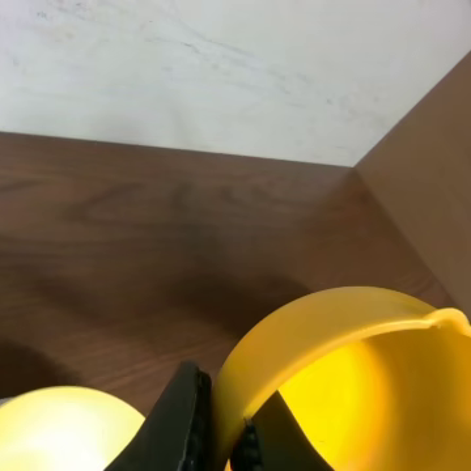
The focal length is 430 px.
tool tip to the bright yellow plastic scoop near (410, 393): 46 mm
